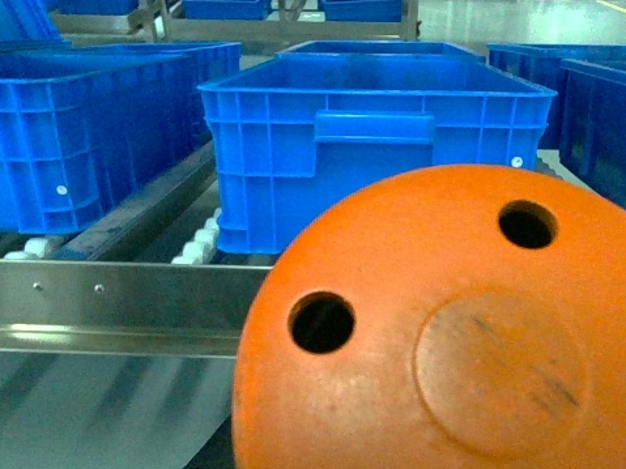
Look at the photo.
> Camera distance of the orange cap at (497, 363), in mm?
69 millimetres
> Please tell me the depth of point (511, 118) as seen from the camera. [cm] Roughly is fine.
44 centimetres
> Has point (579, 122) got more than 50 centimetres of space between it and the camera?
yes
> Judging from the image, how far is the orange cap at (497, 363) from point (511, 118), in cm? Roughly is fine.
42 centimetres
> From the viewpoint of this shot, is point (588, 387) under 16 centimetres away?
yes
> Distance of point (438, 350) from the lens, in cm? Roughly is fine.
7 centimetres
